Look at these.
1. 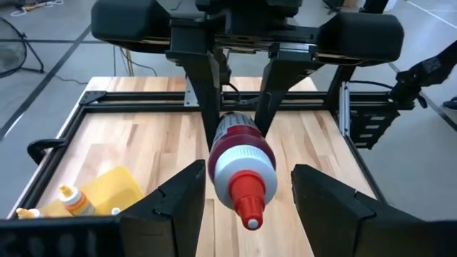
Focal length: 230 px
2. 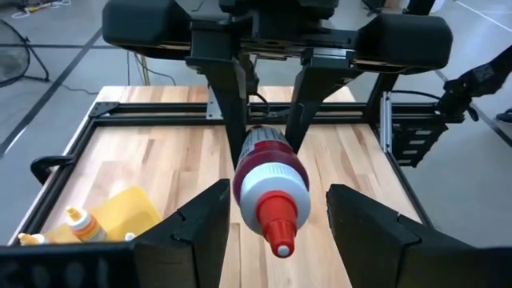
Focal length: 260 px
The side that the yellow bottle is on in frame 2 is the left.
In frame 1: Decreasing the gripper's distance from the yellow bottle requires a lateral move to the left.
